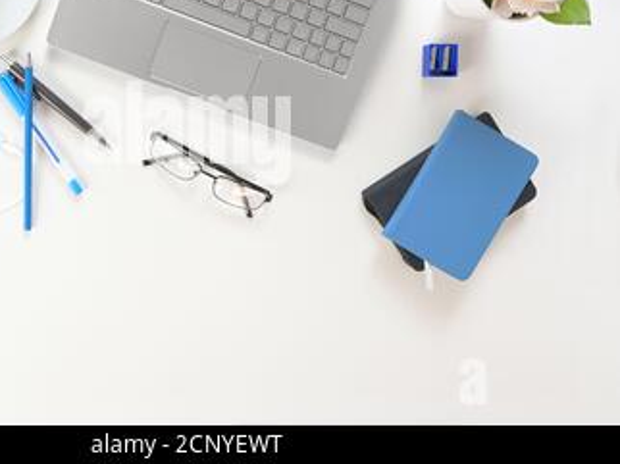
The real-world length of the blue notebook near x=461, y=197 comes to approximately 5.5 inches.
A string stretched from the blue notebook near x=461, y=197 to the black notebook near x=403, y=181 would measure 2.3 inches.
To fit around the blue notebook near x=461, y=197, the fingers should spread 3.6 inches.
